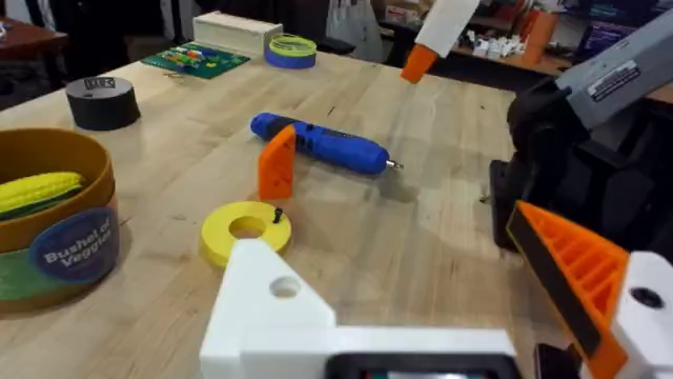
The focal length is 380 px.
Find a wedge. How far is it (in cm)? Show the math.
Location: (278, 159)
Edges: (257, 162), (292, 165)
Size in the image = √((292 - 257)² + (165 - 162)²) = 35 px
True size ≈ 3.9 cm
Distance from the camera = focal length × true size / size in the image = 380 × 3.9 / 35 = 42.3 cm
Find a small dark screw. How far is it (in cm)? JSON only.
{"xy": [278, 215], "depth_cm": 39.6}
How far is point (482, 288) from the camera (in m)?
0.379
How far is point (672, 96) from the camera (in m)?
1.364
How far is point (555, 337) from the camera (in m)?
0.342
